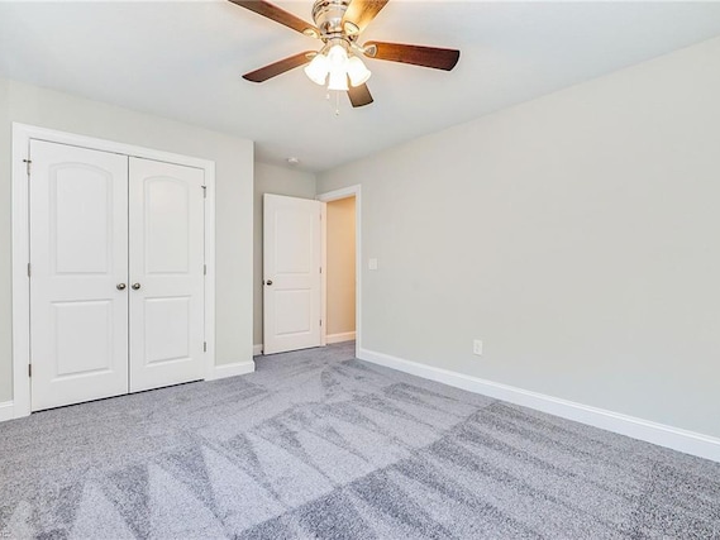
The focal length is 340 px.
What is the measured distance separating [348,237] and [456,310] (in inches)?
98.0

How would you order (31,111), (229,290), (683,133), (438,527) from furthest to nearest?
(229,290)
(31,111)
(683,133)
(438,527)

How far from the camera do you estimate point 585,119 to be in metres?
2.36

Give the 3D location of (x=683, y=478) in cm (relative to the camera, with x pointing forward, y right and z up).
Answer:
(173, 168, -108)

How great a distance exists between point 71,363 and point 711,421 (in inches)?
171

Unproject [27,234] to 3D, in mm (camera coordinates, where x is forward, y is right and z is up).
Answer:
(2561, -2416, 257)

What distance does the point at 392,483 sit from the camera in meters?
1.70

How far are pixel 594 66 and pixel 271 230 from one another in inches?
139

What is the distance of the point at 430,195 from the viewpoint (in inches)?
133

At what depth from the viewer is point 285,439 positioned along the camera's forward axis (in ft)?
7.08

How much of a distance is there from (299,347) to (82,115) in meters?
3.20

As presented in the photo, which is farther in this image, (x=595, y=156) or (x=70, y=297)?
(x=70, y=297)

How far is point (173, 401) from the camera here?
2810 millimetres

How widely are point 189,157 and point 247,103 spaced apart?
89 centimetres

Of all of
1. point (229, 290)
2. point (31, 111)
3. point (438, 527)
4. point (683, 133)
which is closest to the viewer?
point (438, 527)

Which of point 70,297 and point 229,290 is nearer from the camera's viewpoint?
point 70,297

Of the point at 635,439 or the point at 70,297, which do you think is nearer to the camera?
the point at 635,439

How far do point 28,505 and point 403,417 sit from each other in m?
2.01

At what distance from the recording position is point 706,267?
1914 mm

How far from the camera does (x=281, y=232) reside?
4.45 meters

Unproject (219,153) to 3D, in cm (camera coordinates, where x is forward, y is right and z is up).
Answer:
(342, -138, 115)

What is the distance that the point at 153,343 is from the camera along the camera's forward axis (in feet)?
10.2

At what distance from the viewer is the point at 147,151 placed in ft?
9.96
